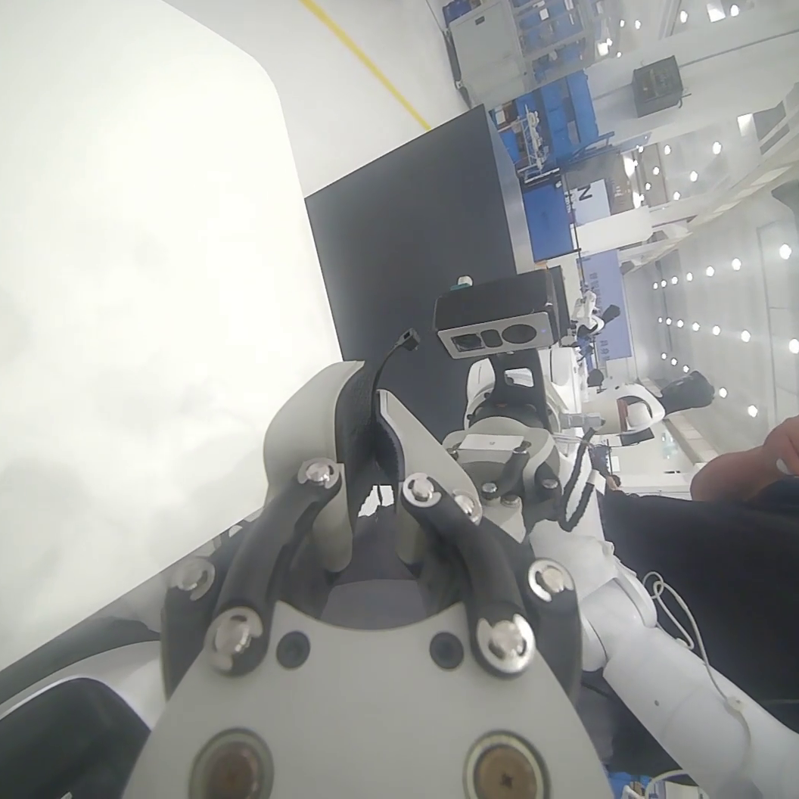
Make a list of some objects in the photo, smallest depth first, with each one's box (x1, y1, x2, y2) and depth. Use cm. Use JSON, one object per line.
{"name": "black box", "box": [434, 269, 562, 359], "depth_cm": 18.7}
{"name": "black box", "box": [632, 56, 683, 117], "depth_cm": 392.7}
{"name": "blue storage bin", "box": [443, 0, 471, 26], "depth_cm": 416.2}
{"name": "blue storage bin", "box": [523, 182, 574, 262], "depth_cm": 552.6}

